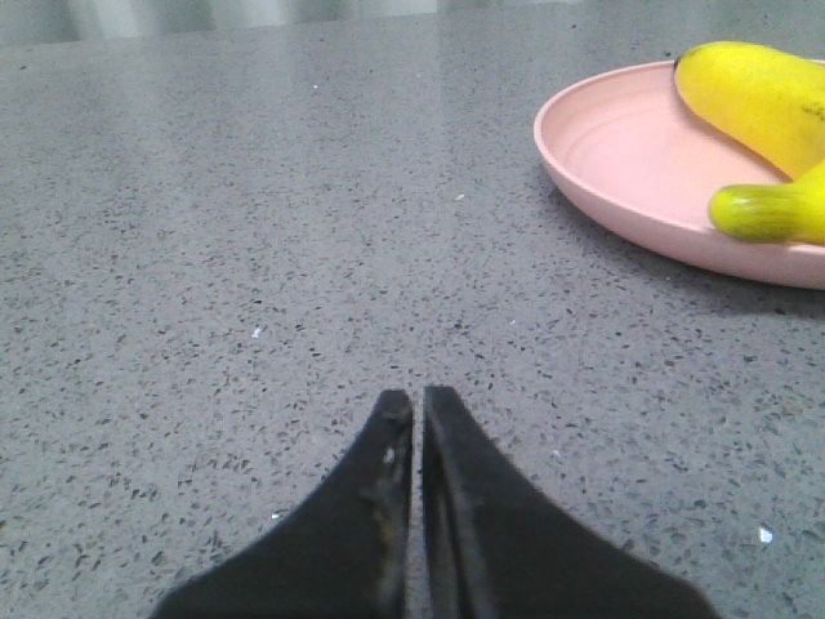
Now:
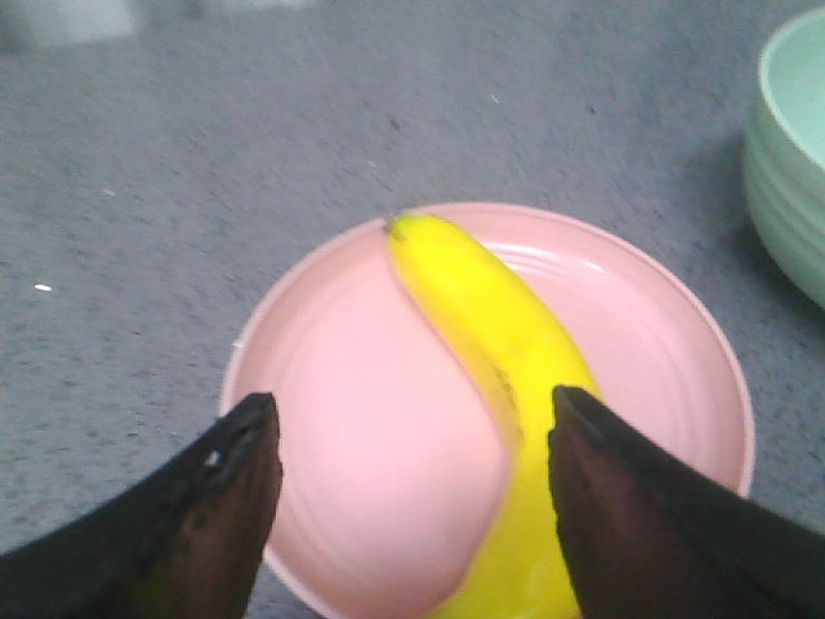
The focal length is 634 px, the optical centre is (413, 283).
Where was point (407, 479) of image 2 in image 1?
[690, 213]
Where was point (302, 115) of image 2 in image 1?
[588, 52]
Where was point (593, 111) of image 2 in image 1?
out of view
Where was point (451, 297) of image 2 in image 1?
[751, 78]
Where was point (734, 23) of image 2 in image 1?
out of view
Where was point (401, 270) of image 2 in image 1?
[693, 86]
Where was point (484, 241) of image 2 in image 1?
hidden
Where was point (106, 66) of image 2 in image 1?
[427, 30]
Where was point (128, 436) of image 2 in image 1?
[435, 176]
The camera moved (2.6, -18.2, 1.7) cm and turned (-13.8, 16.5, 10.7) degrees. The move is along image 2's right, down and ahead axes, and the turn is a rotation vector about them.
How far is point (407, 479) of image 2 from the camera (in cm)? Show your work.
Match in image 1: (690, 213)
Lens distortion: small
With the camera's turn undone = (690, 213) rotated by (13.8, -16.5, -10.7) degrees = (471, 29)
Shift in y = 29 - 479 = -450 px
Pixels from centre = 29 - 283 = -254 px
Depth = (focal length * move down - pixels from centre * move ahead) / shift = (634 * (-18.2) - (-254) * 1.7) / (-450) = (-11538.8 - (-431.8)) / (-450) = -11107 / (-450) = 24.7 cm
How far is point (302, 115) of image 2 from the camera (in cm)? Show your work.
Match in image 1: (588, 52)
Lens distortion: small
With the camera's turn undone = (588, 52) rotated by (13.8, -16.5, -10.7) degrees = (346, -147)
Shift in y = -147 - 115 = -262 px
Pixels from centre = -147 - 283 = -430 px
Depth = (focal length * move down - pixels from centre * move ahead) / shift = (634 * (-18.2) - (-430) * 1.7) / (-262) = (-11538.8 - (-731)) / (-262) = -10807.8 / (-262) = 41.3 cm
